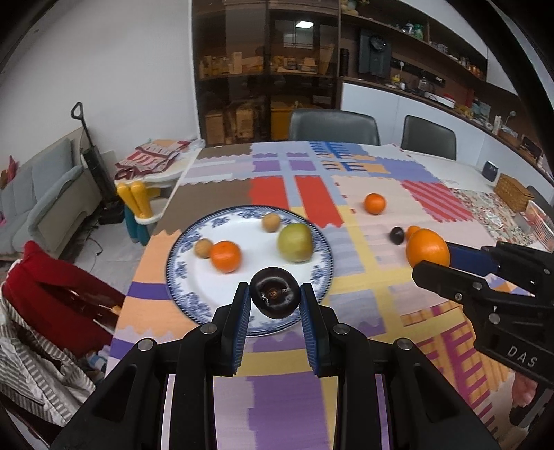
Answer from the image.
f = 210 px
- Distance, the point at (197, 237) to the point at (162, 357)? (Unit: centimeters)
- ~25 cm
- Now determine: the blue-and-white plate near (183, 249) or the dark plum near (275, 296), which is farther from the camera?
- The blue-and-white plate
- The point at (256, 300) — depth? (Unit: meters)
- ~0.11 m
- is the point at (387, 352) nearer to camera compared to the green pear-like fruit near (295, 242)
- Yes
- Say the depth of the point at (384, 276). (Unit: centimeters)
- ~26 cm
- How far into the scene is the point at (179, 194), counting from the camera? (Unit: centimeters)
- ~41 cm
